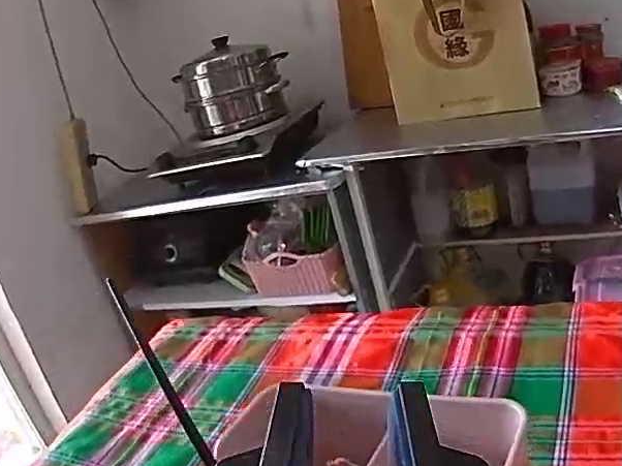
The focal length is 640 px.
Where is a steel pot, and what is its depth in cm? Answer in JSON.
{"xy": [231, 89], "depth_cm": 142.6}
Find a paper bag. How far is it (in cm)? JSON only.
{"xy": [455, 37], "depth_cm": 125.9}
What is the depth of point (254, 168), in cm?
133.9
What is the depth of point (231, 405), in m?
0.582
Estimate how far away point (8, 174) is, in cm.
134.5
